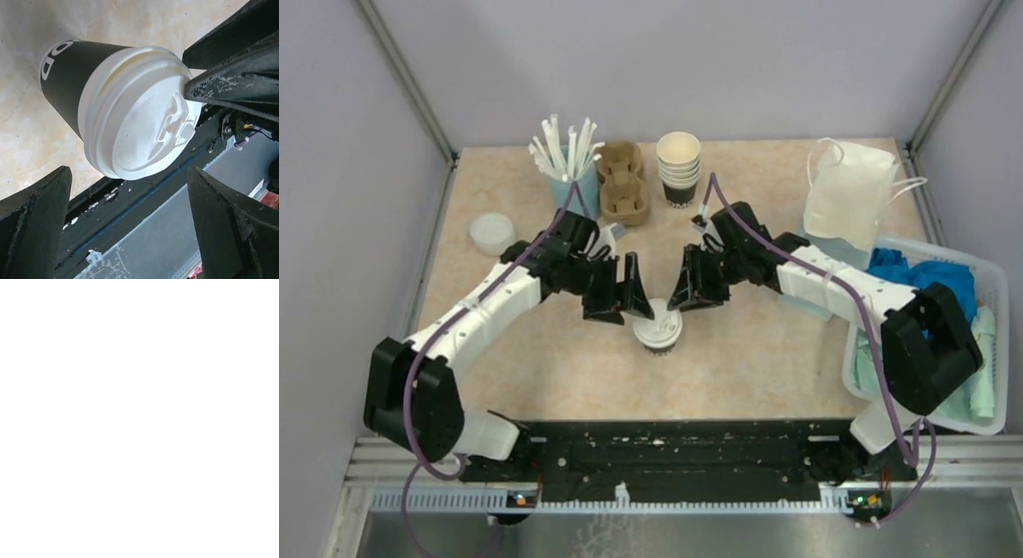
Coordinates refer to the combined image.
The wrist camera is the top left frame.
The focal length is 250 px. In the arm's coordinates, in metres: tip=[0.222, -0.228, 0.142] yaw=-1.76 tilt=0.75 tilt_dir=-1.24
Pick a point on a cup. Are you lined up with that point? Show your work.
Cup: pixel (70, 72)
Going straight down, the gripper lands at: (121, 166)
Gap right in the image ≈ 0.001 m
Gap up in the image ≈ 0.045 m
Image right, in the arm's axes = (cos(yaw), sin(yaw)) = (cos(-1.76), sin(-1.76)) = (-0.188, -0.982)
Image up, in the arm's axes = (-sin(yaw), cos(yaw)) = (0.982, -0.188)
Move = gap right * image right + gap up * image up = 0.001 * (-0.188, -0.982) + 0.045 * (0.982, -0.188) = (0.044, -0.009) m
Target = tip + move = (0.222, -0.228) + (0.044, -0.009) = (0.266, -0.237) m
Length of the move = sqrt(0.044^2 + (-0.009)^2) = 0.045 m
Lined up (within 0.02 m)? 0.045 >= 0.02, so no
